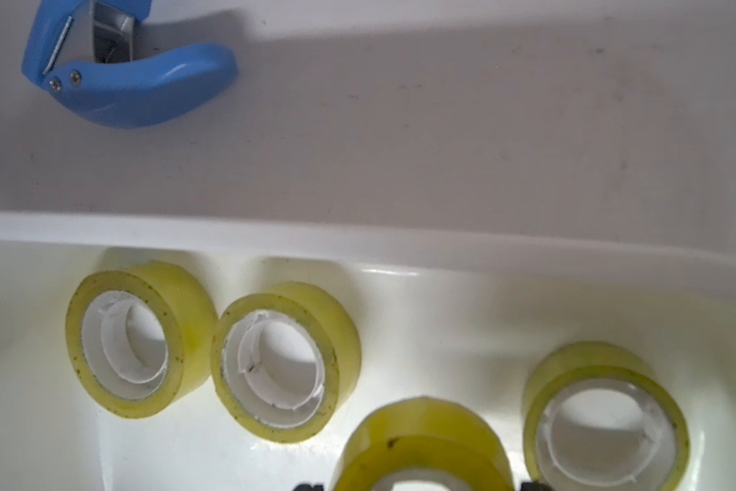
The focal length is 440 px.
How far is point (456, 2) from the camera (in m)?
0.13
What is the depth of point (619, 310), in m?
0.13
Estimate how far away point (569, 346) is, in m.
0.13
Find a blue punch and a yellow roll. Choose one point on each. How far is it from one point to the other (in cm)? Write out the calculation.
Blue punch: pixel (120, 91), depth ~ 13.3 cm
Yellow roll: pixel (141, 353), depth ~ 17.2 cm
Offset in the image plane ~ 8.4 cm
Depth offset = 17.2 - 13.3 = 3.9 cm
Straight-line distance = sqrt(offset in the image plane**2 + depth offset**2) = sqrt(8.4**2 + 3.9**2) = 9.3 cm
